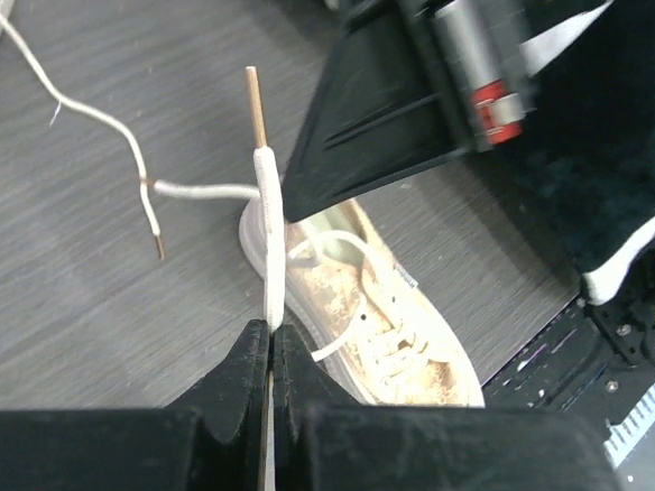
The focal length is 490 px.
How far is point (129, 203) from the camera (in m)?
0.367
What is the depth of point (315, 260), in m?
0.322
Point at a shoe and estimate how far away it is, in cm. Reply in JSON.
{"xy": [397, 361], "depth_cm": 33.3}
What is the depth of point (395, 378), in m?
0.329
